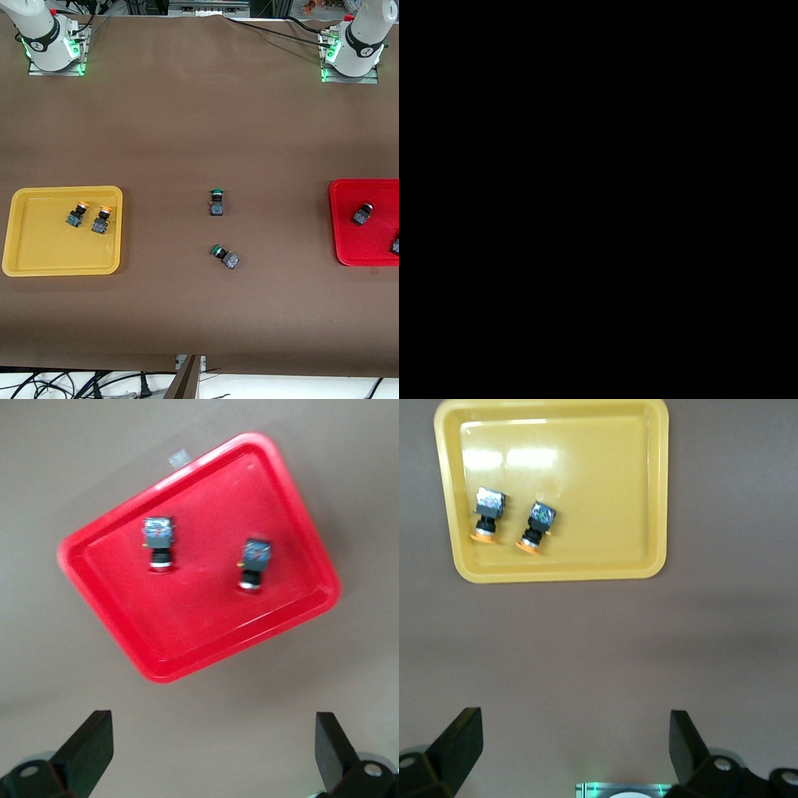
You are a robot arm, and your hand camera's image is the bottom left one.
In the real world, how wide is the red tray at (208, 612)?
About 33.1 centimetres.

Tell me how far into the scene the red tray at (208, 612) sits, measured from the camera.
About 52.8 centimetres.

